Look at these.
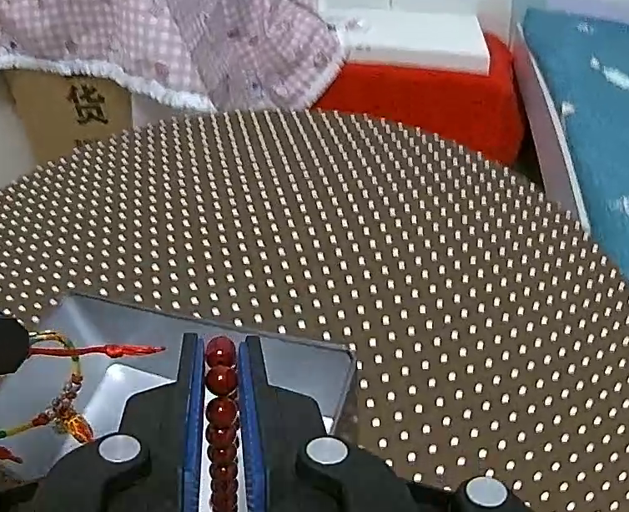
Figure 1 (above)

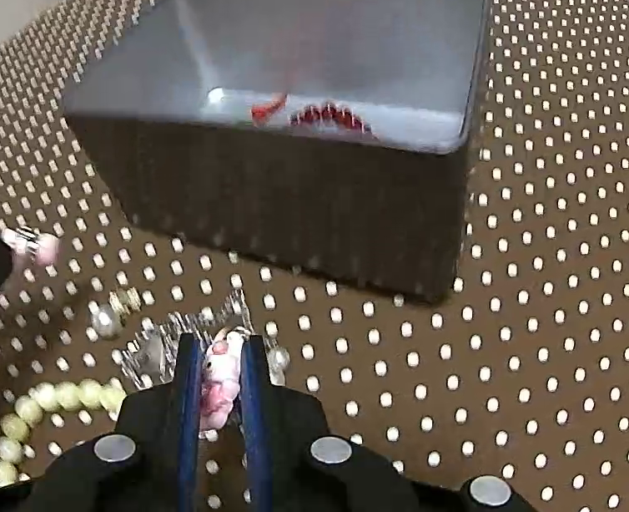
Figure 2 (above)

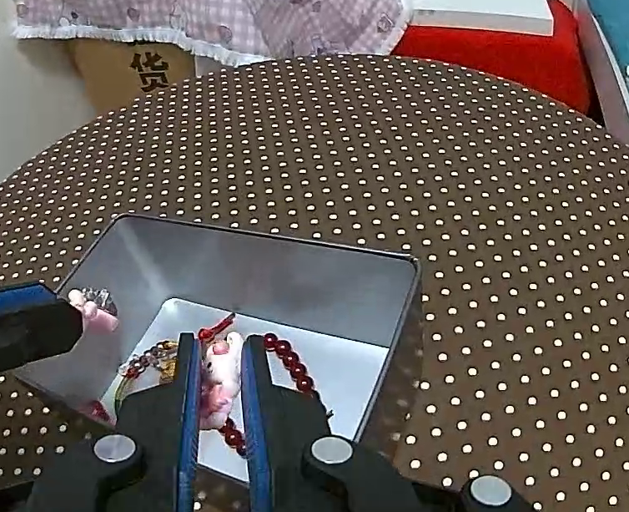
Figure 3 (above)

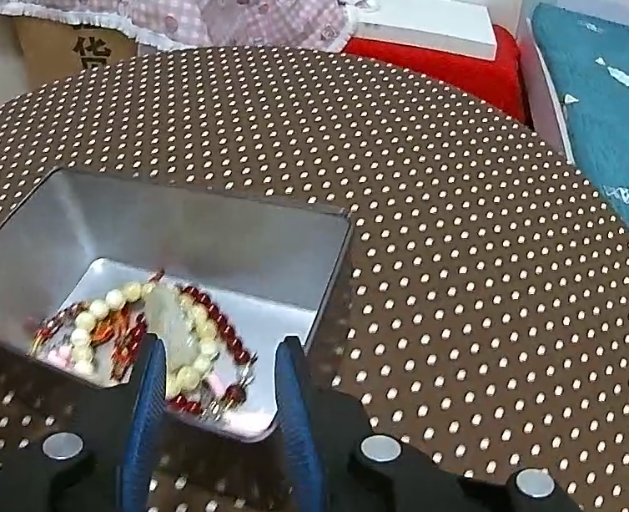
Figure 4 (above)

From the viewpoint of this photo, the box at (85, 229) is 0.246 meters away.
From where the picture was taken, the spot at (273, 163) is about 0.334 meters away.
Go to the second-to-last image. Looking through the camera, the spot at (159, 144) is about 0.386 meters away.
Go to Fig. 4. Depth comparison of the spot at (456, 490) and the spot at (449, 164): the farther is the spot at (449, 164).
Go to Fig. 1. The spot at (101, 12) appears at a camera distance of 0.825 meters.
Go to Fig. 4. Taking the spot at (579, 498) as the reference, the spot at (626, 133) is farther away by 0.707 meters.
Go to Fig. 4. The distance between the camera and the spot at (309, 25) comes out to 1.220 meters.
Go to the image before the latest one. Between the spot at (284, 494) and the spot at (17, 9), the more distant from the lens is the spot at (17, 9).
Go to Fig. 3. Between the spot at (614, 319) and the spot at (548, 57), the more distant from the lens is the spot at (548, 57).
